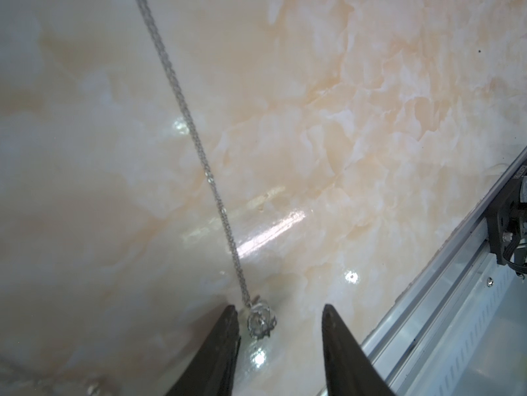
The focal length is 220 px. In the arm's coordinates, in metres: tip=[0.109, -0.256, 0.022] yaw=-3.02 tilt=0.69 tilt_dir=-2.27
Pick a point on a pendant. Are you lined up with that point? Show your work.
Pendant: pixel (261, 320)
Going straight down, the gripper lands at: (266, 304)
Error right in the picture ≈ -0.003 m
Error up in the picture ≈ -0.007 m
Picture right, in the arm's axes = (cos(yaw), sin(yaw)) = (cos(-3.02), sin(-3.02)) = (-0.993, -0.121)
Picture up, in the arm's axes = (-sin(yaw), cos(yaw)) = (0.121, -0.993)
Move = error right · picture right + error up · picture up = -0.003 · (-0.993, -0.121) + (-0.007) · (0.121, -0.993) = (0.002, 0.007) m
Target = tip + move = (0.109, -0.256) + (0.002, 0.007) = (0.111, -0.249) m
Length of the move = √(0.002² + 0.007²) = 0.007 m
Lined up (within 0.02 m)? 0.007 < 0.02, so yes
